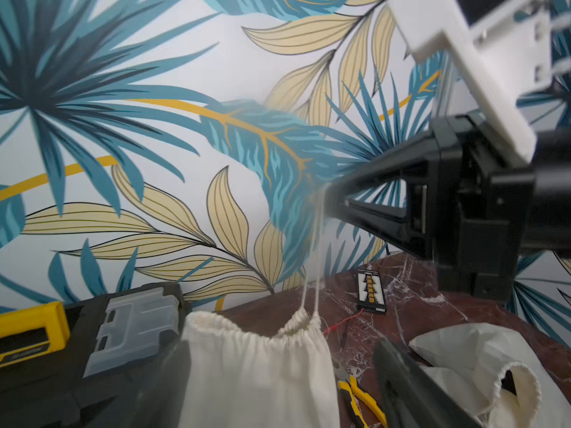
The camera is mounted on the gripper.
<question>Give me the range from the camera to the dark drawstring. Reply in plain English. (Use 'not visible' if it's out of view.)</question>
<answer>not visible</answer>
<question>Find the taut drawstring. Give the pixel, then the depth in cm. (Use 'not visible' if it's out of view.)</question>
<answer>[306, 288], 68.0 cm</answer>
